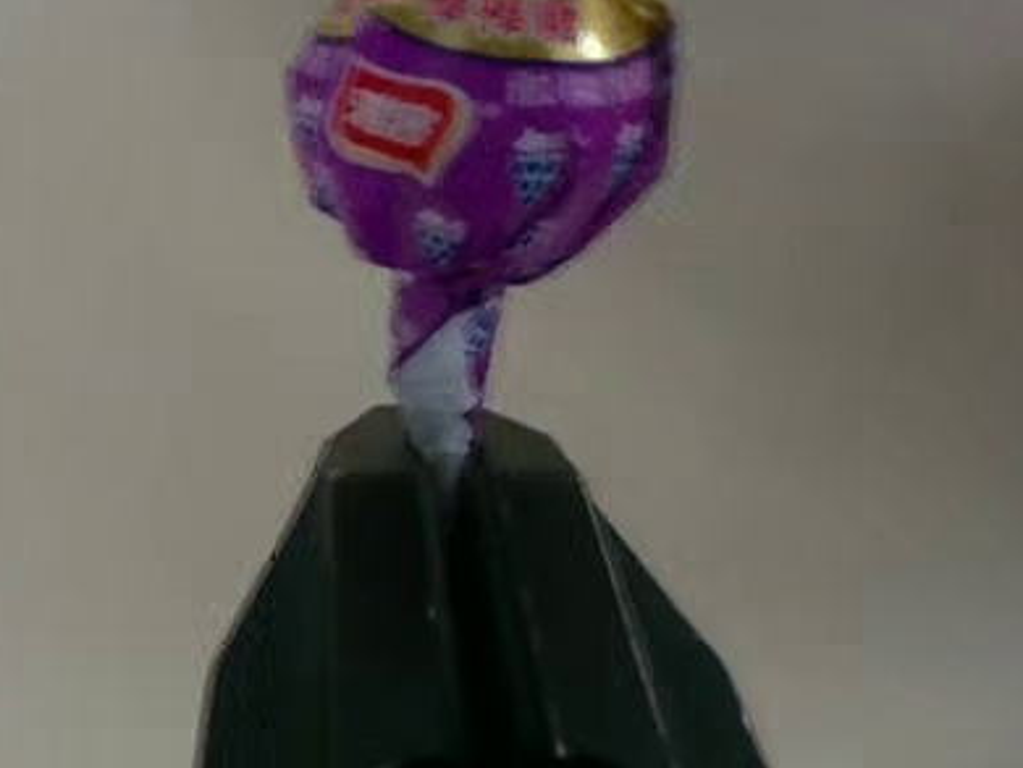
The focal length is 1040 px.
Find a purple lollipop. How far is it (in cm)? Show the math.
Position in the image: (483, 77)
Edges: (300, 57), (582, 250)
Apparent size = √((582 - 300)² + (250 - 57)²) = 342 px
Real size ≈ 2.6 cm
Depth = focal length × real size / apparent size = 1040 × 2.6 / 342 = 7.9 cm
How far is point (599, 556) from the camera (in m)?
0.071
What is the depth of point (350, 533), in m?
0.073
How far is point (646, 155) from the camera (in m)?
0.078
